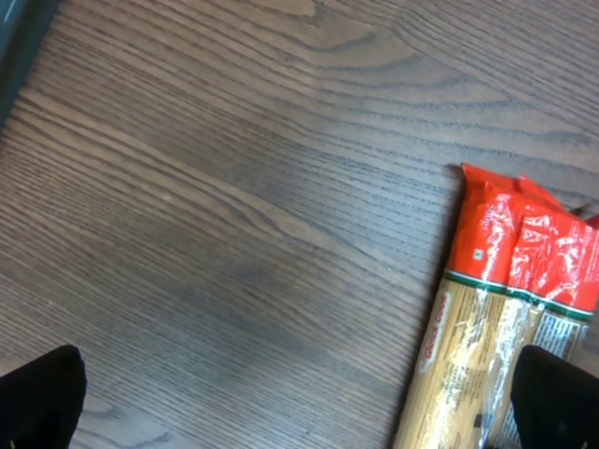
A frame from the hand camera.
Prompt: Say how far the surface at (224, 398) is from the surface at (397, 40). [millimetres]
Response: 251 mm

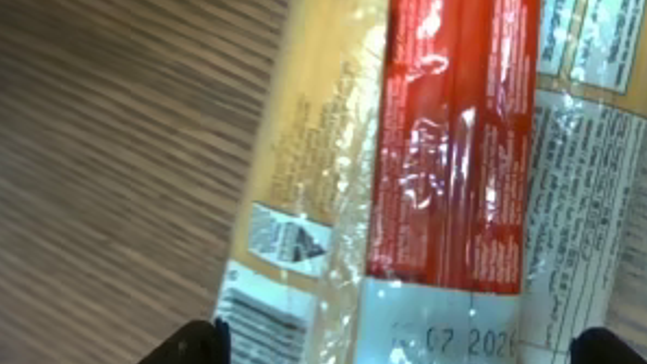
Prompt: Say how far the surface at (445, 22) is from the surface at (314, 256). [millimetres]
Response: 54 mm

